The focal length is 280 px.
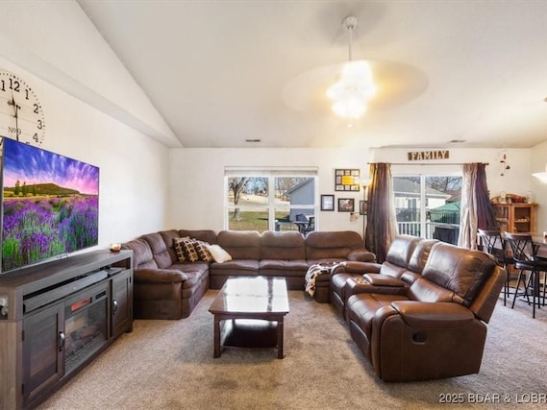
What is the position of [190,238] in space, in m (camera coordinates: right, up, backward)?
(-1.47, -0.60, -4.92)

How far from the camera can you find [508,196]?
17.2ft

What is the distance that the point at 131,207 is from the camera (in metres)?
4.00

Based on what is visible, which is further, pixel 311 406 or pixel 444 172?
pixel 444 172

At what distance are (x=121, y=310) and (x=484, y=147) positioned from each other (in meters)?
6.47

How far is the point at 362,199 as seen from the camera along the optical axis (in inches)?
212

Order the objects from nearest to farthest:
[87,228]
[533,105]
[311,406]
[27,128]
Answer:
[311,406]
[27,128]
[87,228]
[533,105]

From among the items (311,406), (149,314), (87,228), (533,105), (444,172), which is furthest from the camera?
(444,172)

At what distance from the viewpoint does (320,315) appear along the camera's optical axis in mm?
3410

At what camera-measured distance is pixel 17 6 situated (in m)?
1.95

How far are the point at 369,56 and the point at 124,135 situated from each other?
128 inches

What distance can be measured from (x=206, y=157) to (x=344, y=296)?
3.67 m

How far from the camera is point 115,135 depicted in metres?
3.61

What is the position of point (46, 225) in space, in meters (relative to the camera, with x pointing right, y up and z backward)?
(-1.78, -0.16, -2.16)

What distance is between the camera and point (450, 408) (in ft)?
6.15

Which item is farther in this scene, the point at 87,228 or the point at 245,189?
the point at 245,189

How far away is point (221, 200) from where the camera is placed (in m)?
5.43

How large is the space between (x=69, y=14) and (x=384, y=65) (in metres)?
3.12

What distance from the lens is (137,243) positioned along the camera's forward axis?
3.69m

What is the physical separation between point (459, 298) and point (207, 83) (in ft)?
11.5

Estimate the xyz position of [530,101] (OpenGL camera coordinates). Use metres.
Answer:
(3.53, 1.43, -3.91)

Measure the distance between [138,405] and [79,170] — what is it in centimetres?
203
